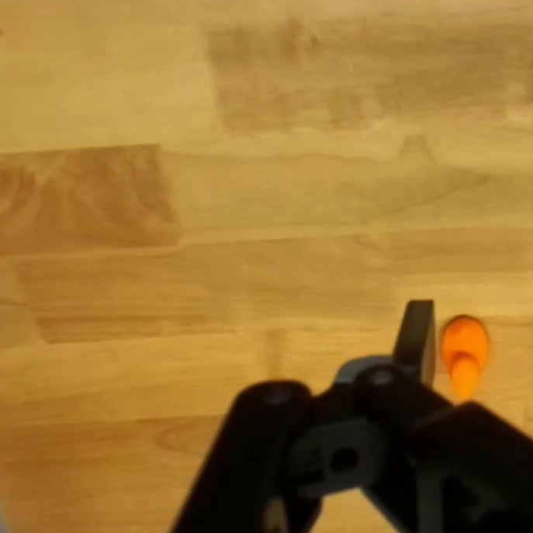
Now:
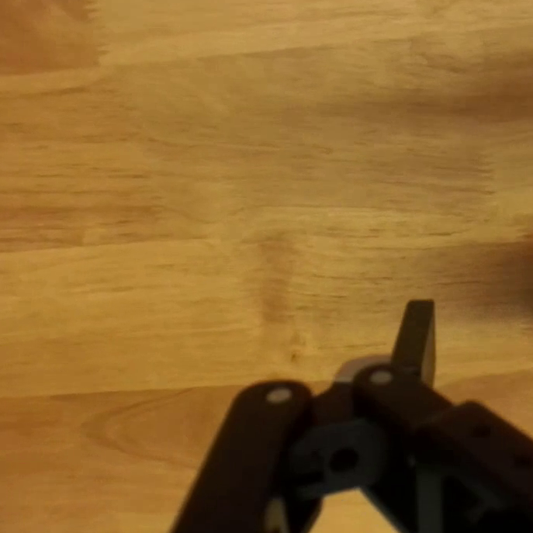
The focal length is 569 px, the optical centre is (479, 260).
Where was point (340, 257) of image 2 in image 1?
[313, 342]
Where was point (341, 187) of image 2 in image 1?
[314, 306]
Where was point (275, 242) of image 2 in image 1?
[275, 334]
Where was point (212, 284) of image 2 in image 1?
[238, 357]
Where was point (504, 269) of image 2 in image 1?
hidden
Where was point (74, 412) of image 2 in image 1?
[149, 429]
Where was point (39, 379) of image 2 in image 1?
[127, 411]
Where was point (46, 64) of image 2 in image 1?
[146, 242]
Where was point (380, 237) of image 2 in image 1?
[336, 332]
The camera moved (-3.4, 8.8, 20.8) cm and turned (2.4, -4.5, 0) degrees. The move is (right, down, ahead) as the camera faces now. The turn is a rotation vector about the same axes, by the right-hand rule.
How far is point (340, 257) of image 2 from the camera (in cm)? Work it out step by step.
Same point in image 1: (313, 342)
Lens distortion: small
Corrected for the turn = (313, 342) rotated by (-2.4, 4.5, 0) degrees = (360, 365)
Shift in y = 365 - 257 = 108 px
Pixels from centre = 365 - 260 = 105 px
Depth = (focal length * move down - pixels from centre * move ahead) / shift = (569 * 8.8 - 105 * 20.8) / 108 = (5007.2 - 2184) / 108 = 2823.2 / 108 = 26.1 cm
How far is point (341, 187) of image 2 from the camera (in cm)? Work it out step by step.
Same point in image 1: (314, 306)
Lens distortion: small
Corrected for the turn = (314, 306) rotated by (-2.4, 4.5, 0) degrees = (361, 329)
Shift in y = 329 - 187 = 142 px
Pixels from centre = 329 - 260 = 69 px
Depth = (focal length * move down - pixels from centre * move ahead) / shift = (569 * 8.8 - 69 * 20.8) / 142 = (5007.2 - 1435.2) / 142 = 3572 / 142 = 25.2 cm
